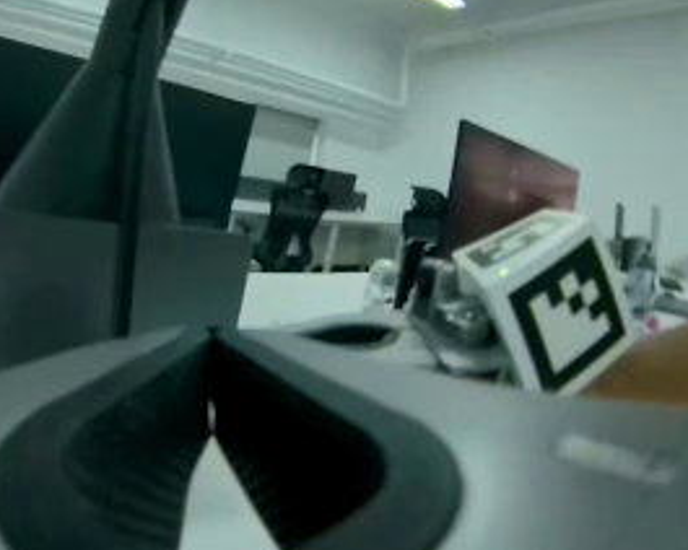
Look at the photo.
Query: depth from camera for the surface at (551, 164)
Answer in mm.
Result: 841 mm
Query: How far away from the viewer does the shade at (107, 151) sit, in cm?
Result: 18.0 cm
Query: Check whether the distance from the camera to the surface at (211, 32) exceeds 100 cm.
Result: yep
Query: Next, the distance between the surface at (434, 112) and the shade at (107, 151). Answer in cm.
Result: 484.8 cm
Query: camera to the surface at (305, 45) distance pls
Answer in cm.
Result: 373.5 cm
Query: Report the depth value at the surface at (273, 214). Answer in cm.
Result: 299.9 cm
